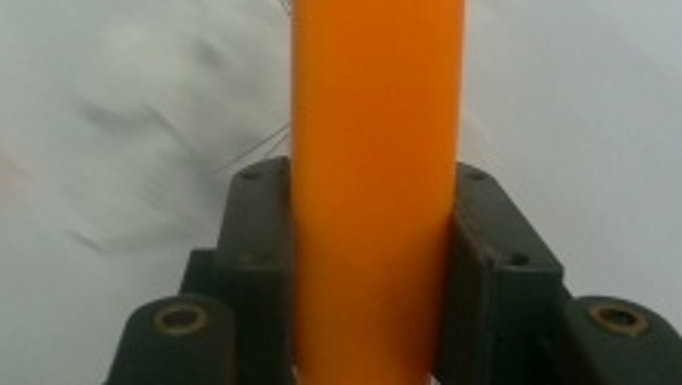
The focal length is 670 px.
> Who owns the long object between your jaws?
I can't tell from the photo.
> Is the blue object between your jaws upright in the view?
It's orange, not blue, and yes, it is.
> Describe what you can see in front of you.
My two dark gripper jaws are on either side of a long, smooth orange object that runs up out of the top of the view. Behind it is a pale, whitish background, with some blurry creases or shadows on the left.
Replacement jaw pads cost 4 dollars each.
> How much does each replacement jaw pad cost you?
4 dollars
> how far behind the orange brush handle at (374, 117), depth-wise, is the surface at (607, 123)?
14.8 cm
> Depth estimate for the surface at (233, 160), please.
21.6 cm
